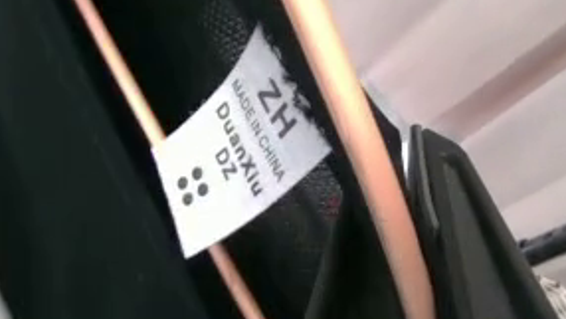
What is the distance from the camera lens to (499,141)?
1.080 metres

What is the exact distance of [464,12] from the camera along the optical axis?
1.056 metres

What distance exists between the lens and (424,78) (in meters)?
1.171

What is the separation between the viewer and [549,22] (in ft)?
3.087

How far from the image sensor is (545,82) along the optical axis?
3.217 feet

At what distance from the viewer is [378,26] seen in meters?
1.218

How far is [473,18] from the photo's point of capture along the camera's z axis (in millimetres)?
1044

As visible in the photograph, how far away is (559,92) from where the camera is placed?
96.3cm
